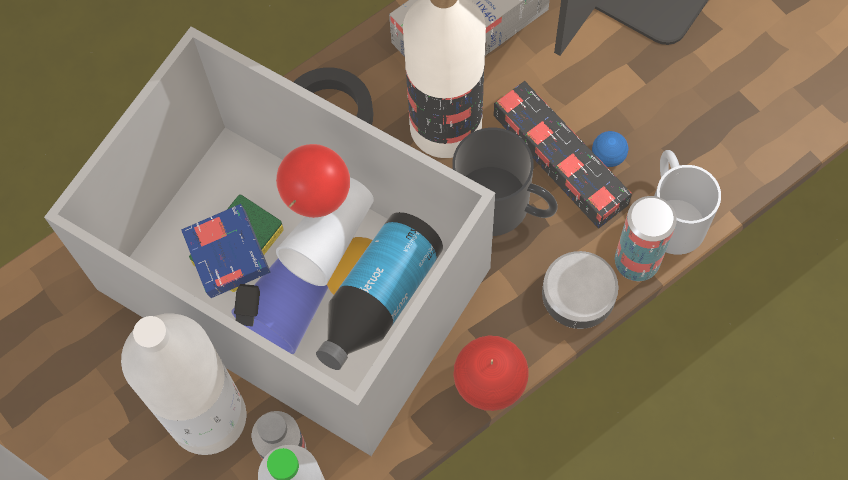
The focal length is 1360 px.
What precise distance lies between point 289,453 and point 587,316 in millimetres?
392

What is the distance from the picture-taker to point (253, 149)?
1.648 meters

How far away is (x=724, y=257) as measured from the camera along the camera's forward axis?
224.5 centimetres

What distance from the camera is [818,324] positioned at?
219.9 cm

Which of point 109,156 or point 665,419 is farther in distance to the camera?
point 665,419

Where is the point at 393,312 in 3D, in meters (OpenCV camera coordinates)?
(-0.031, 0.075, 1.398)

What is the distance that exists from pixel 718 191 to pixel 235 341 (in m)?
0.559

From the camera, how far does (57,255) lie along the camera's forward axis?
160.6 cm

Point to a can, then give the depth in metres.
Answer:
(580,289), 1.538 metres

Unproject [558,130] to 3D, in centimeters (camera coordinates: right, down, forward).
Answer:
(16.0, -13.0, 161.2)

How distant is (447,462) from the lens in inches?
83.83

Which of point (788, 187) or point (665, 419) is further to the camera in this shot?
point (665, 419)

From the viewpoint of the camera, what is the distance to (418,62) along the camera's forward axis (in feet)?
4.734

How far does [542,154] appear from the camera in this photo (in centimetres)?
160.2

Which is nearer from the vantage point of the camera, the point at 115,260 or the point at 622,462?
the point at 115,260

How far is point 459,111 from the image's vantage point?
1533mm

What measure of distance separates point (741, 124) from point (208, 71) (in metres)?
0.642

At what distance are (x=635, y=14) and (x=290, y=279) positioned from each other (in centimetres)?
56.0
